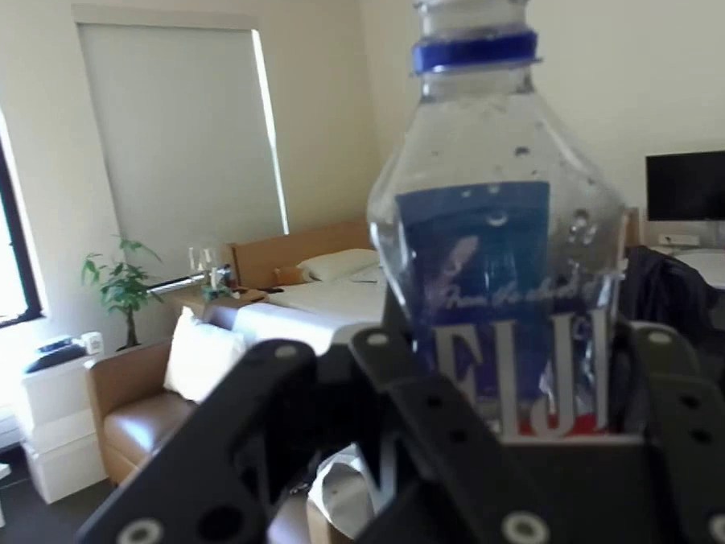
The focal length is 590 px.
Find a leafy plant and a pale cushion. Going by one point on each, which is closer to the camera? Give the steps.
Leafy plant: pixel (120, 277), depth ≈ 325.0 cm
Pale cushion: pixel (209, 348), depth ≈ 260.4 cm
Depths: 260.4 < 325.0
Closer: pale cushion
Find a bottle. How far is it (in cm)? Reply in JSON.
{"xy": [496, 211], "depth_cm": 12.1}
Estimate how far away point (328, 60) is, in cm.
455.4
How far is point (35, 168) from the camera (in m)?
3.33
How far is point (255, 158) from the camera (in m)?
4.24
